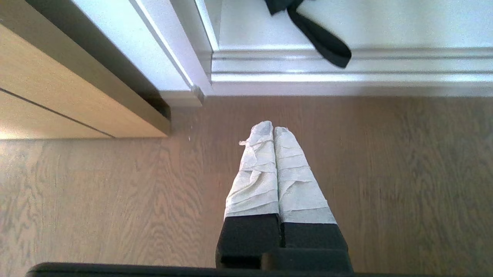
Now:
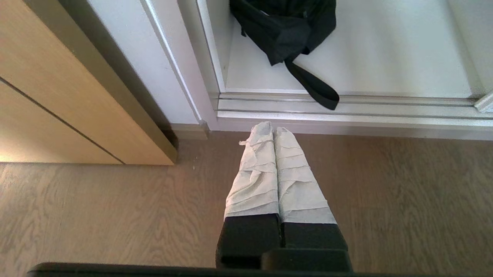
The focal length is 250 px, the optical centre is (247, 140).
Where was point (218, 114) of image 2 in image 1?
[212, 77]
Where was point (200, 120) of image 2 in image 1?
[192, 86]
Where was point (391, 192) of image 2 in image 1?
[404, 159]
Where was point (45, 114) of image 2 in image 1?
[6, 92]
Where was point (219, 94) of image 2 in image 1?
[212, 53]
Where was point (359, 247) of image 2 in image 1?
[367, 217]
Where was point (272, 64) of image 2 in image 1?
[272, 13]
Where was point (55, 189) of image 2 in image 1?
[45, 167]
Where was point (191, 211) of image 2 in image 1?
[189, 185]
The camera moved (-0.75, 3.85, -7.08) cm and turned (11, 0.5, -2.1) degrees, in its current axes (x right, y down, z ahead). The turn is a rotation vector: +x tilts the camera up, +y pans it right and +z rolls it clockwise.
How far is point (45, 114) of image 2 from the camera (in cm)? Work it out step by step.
Same point in image 1: (6, 92)
Lens distortion: small
Without the rotation = (6, 92) rotated by (-11, -0.5, 2.1) degrees = (8, 132)
Parallax in x = 8 − 45 = -37 px
Pixels from centre = 8 − 247 = -239 px
Depth = (focal length × move right − pixels from centre × move ahead) ÷ parallax = (250 × (-0.75) − (-239) × (-7.08)) ÷ (-37) = (-187.5 − 1692.12) ÷ (-37) = -1879.62 ÷ (-37) = 50.8 cm
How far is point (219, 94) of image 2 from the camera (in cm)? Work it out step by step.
Same point in image 1: (212, 53)
Lens distortion: small
Without the rotation = (212, 53) rotated by (-11, -0.5, 2.1) degrees = (214, 103)
Parallax in y = 103 − 94 = 9 px, too small to triangulate
Estimated depth ≈ 75.9 cm
